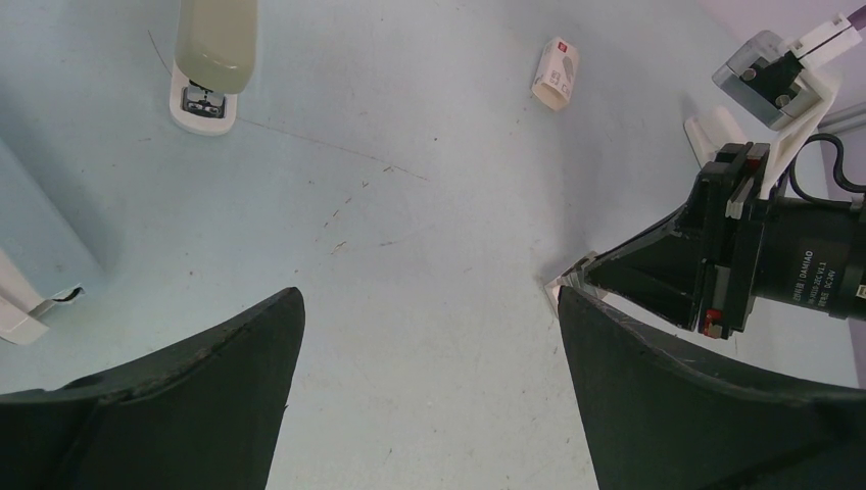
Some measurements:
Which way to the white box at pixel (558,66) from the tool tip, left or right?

Right

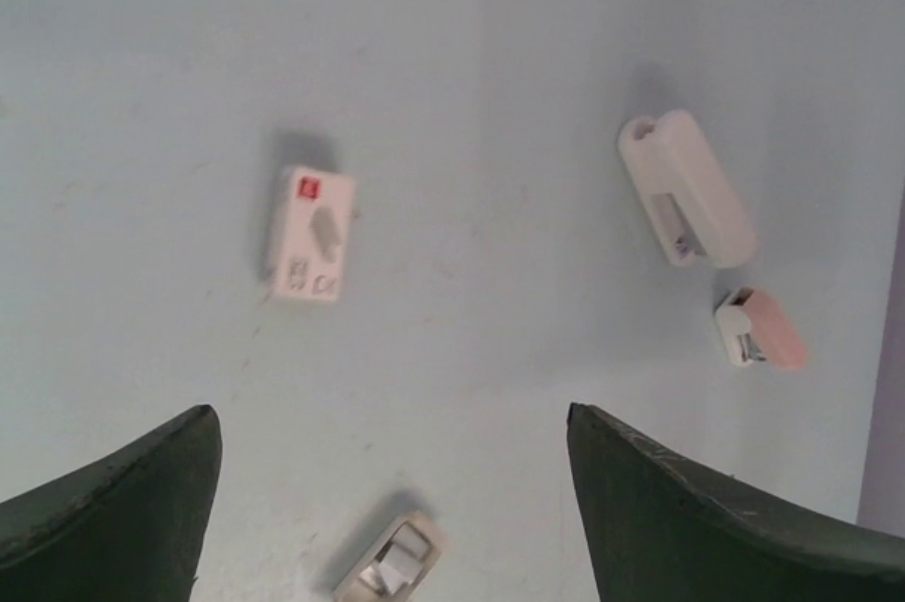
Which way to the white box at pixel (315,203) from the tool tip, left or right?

Left

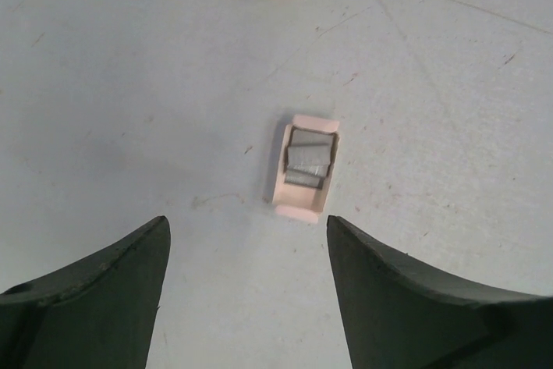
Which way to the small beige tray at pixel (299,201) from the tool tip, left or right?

Right

